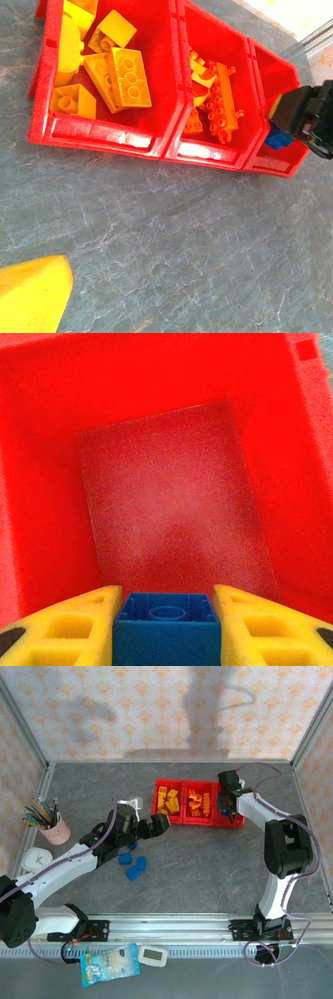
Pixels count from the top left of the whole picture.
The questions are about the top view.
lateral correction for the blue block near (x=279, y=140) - right
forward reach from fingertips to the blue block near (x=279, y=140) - 274 mm
